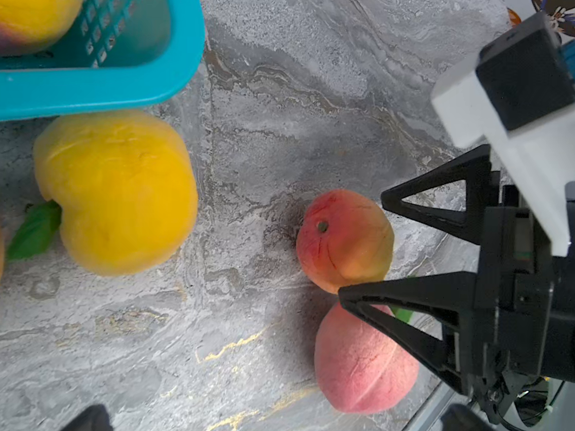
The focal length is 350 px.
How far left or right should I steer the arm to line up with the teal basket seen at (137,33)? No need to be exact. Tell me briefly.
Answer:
0.06m to the left, more or less.
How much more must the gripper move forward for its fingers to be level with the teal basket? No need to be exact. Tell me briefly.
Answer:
About 0.11m along the axis.
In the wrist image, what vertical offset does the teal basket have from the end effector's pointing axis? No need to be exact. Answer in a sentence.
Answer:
Shift 0.09m up to line up.
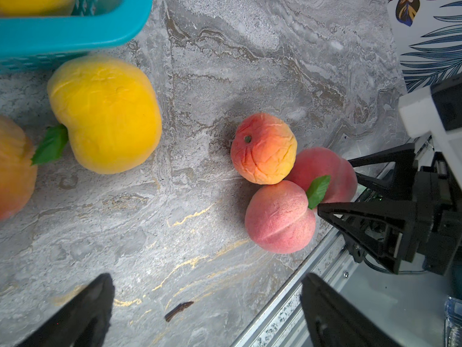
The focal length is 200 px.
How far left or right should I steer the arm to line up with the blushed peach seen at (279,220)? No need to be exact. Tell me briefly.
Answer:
0.07m to the right, more or less.
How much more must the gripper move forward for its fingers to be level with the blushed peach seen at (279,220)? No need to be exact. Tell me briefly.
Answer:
About 0.10m along the axis.
